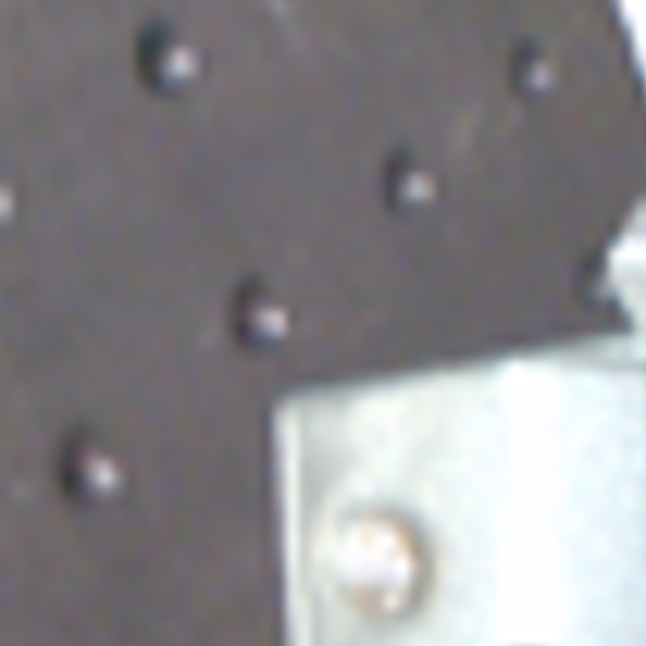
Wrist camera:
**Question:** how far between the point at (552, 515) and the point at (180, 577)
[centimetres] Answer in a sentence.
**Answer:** Between the point at (552, 515) and the point at (180, 577), the distance is 4.8 centimetres.

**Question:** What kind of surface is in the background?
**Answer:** It is a dark grey surface with small, spaced-out dots that look like holes or bumps.

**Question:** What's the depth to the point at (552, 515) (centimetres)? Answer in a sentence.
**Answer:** The scene depth at the point at (552, 515) is 16.1 centimetres.

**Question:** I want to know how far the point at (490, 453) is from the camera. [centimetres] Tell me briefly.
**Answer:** The point at (490, 453) is at a depth of 16.4 centimetres.

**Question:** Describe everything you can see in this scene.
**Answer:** A blurry close-up shows a dark grey surface dotted with small holes or bumps, each with a bright spot. At the lower right is a pale, shiny, metal-looking piece with a round knob or rivet head near its left edge. Another bright shape shows at the right edge.

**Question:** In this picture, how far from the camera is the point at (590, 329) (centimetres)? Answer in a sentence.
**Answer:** The range from the camera to the point at (590, 329) is 17.8 centimetres.

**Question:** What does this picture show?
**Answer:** It shows a blurry close-up of a pale, metallic-looking piece with a round fastener-like bump, in front of a dark, dotted surface.

